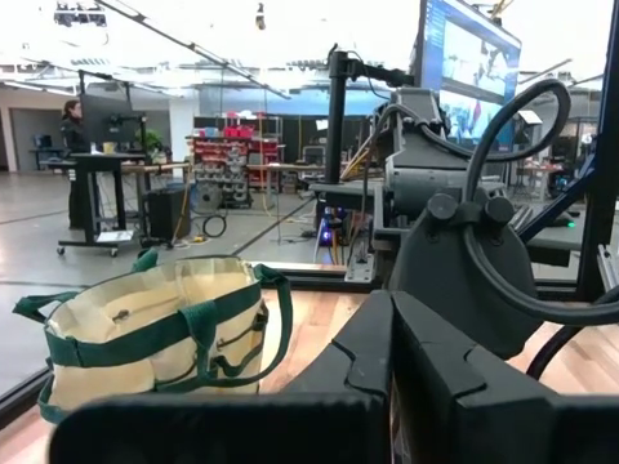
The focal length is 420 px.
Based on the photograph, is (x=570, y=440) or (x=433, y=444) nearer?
(x=570, y=440)

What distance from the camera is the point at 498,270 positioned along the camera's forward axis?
178 mm

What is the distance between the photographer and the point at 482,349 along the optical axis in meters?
0.07

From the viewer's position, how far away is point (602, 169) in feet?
2.12

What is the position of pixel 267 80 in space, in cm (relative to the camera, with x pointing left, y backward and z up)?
(45.4, -470.9, 167.8)

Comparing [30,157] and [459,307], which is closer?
[459,307]

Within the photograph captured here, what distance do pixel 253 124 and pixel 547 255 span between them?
13.650 ft

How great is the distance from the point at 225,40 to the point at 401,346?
504.2 cm

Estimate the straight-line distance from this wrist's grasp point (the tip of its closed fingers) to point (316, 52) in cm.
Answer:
485.2

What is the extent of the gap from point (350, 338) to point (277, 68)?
4.93 m

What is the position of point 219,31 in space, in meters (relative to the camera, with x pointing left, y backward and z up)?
(0.942, -4.560, 2.131)

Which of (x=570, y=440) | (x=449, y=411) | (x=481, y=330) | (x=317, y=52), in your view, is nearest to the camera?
(x=570, y=440)

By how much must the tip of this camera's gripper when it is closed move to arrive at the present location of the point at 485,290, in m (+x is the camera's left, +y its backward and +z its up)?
(-0.055, -0.068, -0.005)

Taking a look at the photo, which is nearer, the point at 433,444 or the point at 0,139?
the point at 433,444

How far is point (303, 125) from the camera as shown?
4.63 metres

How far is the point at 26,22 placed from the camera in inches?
176.17

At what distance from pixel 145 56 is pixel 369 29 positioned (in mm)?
2382

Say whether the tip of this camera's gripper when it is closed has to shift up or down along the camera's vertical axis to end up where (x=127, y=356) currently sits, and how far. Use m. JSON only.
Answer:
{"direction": "down", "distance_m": 0.057}

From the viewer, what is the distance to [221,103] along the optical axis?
4747 millimetres

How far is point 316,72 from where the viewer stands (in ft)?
15.18

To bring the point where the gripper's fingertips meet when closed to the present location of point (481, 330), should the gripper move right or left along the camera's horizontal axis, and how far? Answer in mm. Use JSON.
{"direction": "right", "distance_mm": 52}

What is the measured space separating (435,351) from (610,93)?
0.73 metres

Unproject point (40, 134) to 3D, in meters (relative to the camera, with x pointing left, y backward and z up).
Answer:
(2.935, -4.889, 1.067)

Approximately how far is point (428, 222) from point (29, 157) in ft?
18.79

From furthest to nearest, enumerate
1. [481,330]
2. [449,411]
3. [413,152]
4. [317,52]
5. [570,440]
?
[317,52], [413,152], [481,330], [449,411], [570,440]

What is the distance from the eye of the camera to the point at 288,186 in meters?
4.64

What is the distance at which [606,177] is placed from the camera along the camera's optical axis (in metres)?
0.65
